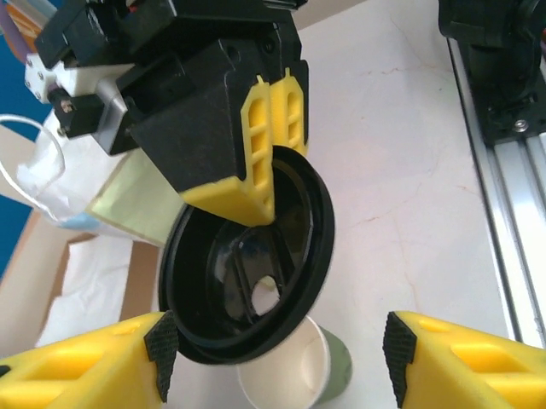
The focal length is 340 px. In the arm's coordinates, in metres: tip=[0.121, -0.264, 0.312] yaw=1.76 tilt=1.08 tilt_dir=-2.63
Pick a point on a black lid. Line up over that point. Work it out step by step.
Black lid: at (217, 259)
Where the gripper would land: (442, 380)
Error right in the picture ≈ -0.057 m
Error up in the picture ≈ 0.044 m
Picture right, in the arm's axes = (cos(yaw), sin(yaw)) = (cos(1.76), sin(1.76)) = (-0.188, 0.982)
Picture up, in the arm's axes = (-sin(yaw), cos(yaw)) = (-0.982, -0.188)
Move = error right × picture right + error up × picture up = -0.057 × (-0.188, 0.982) + 0.044 × (-0.982, -0.188) = (-0.032, -0.064) m
Target = tip + move = (0.121, -0.264) + (-0.032, -0.064) = (0.089, -0.328) m
Length of the move = √((-0.032)² + (-0.064)²) = 0.072 m
Lined up before moving (within 0.02 m)? 0.072 ≥ 0.02, so no
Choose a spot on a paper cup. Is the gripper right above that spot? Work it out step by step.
Paper cup: at (305, 372)
Where the gripper would land: (442, 380)
Error right in the picture ≈ -0.141 m
Error up in the picture ≈ 0.013 m
Picture right, in the arm's axes = (cos(yaw), sin(yaw)) = (cos(1.76), sin(1.76)) = (-0.188, 0.982)
Picture up, in the arm's axes = (-sin(yaw), cos(yaw)) = (-0.982, -0.188)
Move = error right × picture right + error up × picture up = -0.141 × (-0.188, 0.982) + 0.013 × (-0.982, -0.188) = (0.014, -0.141) m
Target = tip + move = (0.121, -0.264) + (0.014, -0.141) = (0.135, -0.405) m
Length of the move = √(0.014² + (-0.141)²) = 0.142 m
Lined up (within 0.02 m)? 0.142 ≥ 0.02, so no
